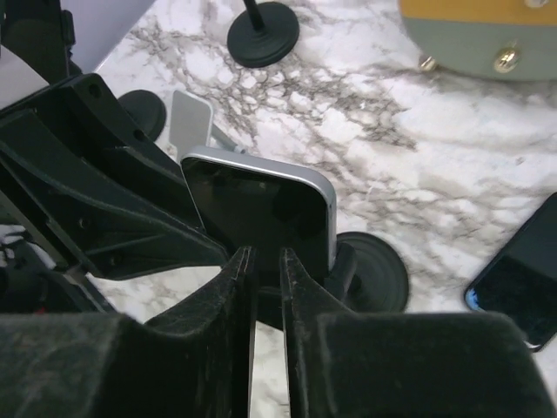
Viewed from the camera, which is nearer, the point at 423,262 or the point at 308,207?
the point at 308,207

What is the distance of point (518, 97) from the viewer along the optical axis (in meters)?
0.379

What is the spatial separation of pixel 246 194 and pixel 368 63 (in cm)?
37.9

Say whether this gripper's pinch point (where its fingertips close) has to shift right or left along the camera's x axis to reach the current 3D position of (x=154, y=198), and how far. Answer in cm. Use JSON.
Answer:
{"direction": "left", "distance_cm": 7.2}

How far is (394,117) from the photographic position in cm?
41.4

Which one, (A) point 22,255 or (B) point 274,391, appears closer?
(B) point 274,391

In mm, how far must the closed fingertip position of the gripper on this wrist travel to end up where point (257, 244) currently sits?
22

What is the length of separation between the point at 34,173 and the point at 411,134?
371mm

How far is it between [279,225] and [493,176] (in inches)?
12.26

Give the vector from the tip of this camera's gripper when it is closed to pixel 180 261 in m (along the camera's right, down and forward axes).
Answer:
(-0.051, 0.009, 0.045)

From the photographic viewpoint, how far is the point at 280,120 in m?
0.460

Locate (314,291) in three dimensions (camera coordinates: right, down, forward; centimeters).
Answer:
(0.9, 2.2, 9.3)

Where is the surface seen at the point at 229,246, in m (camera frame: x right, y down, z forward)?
(-0.028, 0.019, 0.182)

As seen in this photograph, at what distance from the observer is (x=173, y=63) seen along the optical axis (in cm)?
55.6

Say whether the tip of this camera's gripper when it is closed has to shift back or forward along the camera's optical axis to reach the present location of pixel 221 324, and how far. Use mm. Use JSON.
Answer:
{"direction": "back", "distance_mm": 78}

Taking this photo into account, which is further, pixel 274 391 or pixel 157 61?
pixel 157 61

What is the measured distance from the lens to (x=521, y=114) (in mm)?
372

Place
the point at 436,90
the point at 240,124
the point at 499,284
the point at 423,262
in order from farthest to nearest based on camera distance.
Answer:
the point at 240,124 → the point at 436,90 → the point at 423,262 → the point at 499,284

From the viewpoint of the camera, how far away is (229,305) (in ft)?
0.276

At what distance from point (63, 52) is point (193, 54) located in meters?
0.226

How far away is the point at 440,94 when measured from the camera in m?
0.407

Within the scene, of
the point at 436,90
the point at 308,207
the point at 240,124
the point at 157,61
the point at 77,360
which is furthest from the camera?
the point at 157,61

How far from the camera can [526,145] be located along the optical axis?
0.361m

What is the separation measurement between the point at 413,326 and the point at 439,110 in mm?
428

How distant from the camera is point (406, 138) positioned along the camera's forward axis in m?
0.402

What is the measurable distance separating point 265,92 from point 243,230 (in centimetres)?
36.2

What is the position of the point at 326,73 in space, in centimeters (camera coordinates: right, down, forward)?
(6.2, -18.8, 46.3)
